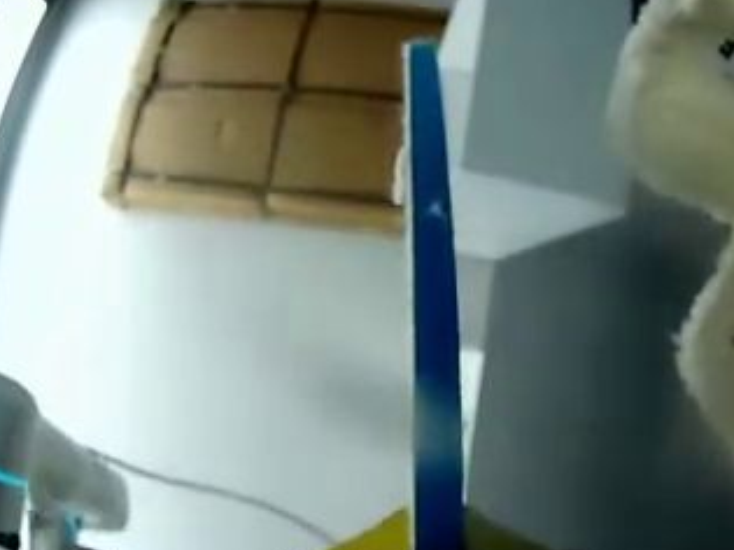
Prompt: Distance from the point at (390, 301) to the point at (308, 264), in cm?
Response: Approx. 28.1cm.

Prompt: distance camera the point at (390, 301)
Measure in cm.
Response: Approx. 153.7cm.

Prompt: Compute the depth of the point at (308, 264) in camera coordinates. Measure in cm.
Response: Approx. 155.4cm.

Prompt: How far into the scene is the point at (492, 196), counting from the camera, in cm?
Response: Approx. 39.9cm.

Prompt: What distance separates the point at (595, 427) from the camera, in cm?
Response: Approx. 34.6cm.

